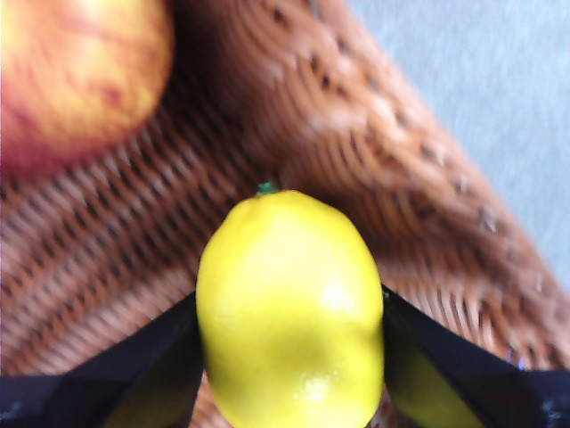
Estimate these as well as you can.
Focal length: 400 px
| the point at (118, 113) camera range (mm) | 93 |
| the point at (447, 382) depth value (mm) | 81 |
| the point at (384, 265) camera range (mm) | 137 |
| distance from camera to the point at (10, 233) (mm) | 141 |
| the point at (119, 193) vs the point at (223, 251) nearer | point at (223, 251) |
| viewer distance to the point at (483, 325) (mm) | 122 |
